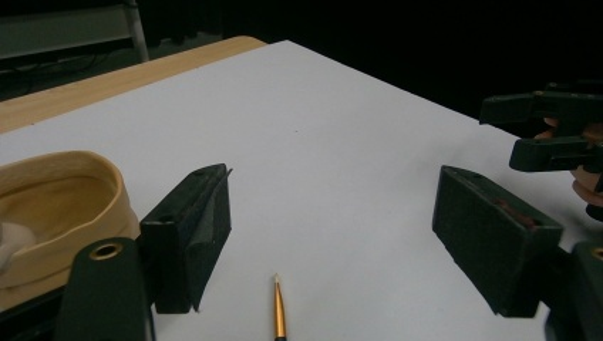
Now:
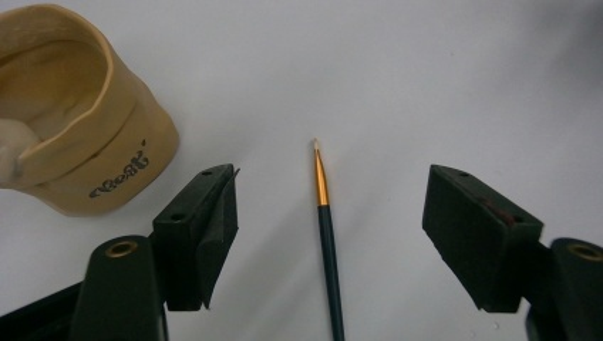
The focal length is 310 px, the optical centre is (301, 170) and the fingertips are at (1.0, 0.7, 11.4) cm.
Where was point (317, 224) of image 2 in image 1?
out of view
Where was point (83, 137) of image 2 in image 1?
[75, 244]
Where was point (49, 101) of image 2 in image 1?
[42, 225]
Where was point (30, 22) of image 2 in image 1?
[65, 161]
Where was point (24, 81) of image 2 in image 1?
[33, 205]
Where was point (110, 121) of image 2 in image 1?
[102, 234]
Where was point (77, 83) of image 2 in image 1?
[73, 212]
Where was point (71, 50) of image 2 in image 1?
[84, 184]
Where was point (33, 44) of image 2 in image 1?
[57, 177]
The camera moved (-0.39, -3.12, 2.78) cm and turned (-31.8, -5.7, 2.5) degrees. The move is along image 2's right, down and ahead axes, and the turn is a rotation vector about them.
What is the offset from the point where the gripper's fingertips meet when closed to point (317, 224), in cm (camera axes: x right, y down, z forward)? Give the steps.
Match in image 1: out of view, so can't triangulate
Depth by eye ≈ 18.6 cm
Right of the camera = (x - centre x) · depth / focal length = (317 - 301) · 18.6 / 310 = 1.0 cm
Down from the camera = (y - centre y) · depth / focal length = (224 - 170) · 18.6 / 310 = 3.2 cm
From the fingertips = (right, down, depth) - fingertips = (1.0, 3.2, 18.6) - (1.0, 0.7, 11.4) = (0.0, 2.5, 7.2) cm
Is that point where the fingertips would close? no
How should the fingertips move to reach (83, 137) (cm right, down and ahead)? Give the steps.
Match in image 1: (75, 244)
Lens distortion: small
Corrected for the turn = (75, 244) rotated by (31.8, 5.7, -2.5) degrees = (116, 77)
Shift in y = 77 - 137 = -60 px
Pixels from centre = 77 - 170 = -93 px
Depth = (focal length · move down - pixels from centre · move ahead) / shift = (310 · (-3.12) - (-93) · 2.78) / (-60) = (-967.2 - (-258.54)) / (-60) = -708.66 / (-60) = 11.8 cm
Right of the camera = (x - centre x) · depth / focal length = (83 - 301) · 11.8 / 310 = -8.3 cm
Down from the camera = (y - centre y) · depth / focal length = (137 - 170) · 11.8 / 310 = -1.3 cm
From the fingertips = (right, down, depth) - fingertips = (-8.3, -1.3, 11.8) - (1.0, 0.7, 11.4) = (-9.3, -2.0, 0.4) cm
Is that point where the fingertips would close? no
